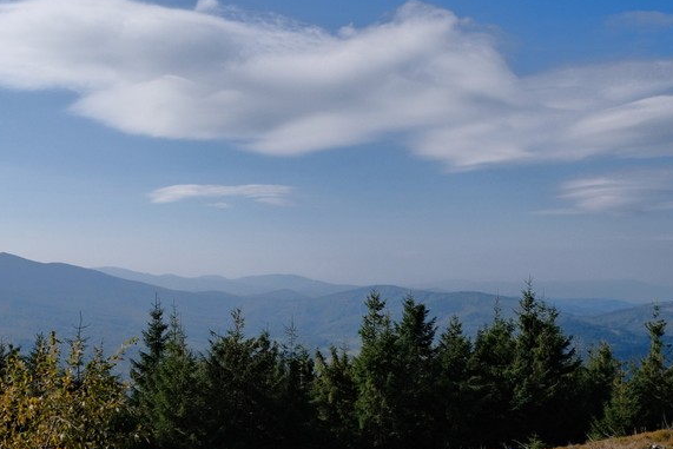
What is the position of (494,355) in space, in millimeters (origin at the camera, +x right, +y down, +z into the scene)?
(13404, 11635, 48558)

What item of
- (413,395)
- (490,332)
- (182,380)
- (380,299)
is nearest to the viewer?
(182,380)

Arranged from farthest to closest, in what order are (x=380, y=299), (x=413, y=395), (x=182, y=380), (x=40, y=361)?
(x=380, y=299)
(x=413, y=395)
(x=182, y=380)
(x=40, y=361)

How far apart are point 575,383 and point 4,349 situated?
45120 mm

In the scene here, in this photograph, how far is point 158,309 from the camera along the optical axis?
149 ft

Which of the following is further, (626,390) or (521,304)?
(521,304)

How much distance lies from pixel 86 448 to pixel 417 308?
121 feet

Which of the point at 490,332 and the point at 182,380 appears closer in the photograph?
the point at 182,380

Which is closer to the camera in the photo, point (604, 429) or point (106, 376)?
point (106, 376)

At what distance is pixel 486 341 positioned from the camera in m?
49.6

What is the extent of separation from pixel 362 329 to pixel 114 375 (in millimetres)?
26365

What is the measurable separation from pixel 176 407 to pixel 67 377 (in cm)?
1998

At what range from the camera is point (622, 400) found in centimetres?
4187

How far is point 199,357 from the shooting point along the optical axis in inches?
1269

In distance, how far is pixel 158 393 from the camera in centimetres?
2986

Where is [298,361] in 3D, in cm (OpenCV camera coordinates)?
(-308, 1096, 4240)

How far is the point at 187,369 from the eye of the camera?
30751mm

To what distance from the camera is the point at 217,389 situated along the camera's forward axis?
30433mm

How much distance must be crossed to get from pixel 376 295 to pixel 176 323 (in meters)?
15.6

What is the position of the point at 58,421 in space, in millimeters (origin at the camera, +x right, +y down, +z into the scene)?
(-5486, 3901, 9951)

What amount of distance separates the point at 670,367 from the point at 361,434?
3342 cm

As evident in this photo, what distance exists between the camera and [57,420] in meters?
9.96

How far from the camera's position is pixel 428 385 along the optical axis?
36852 mm
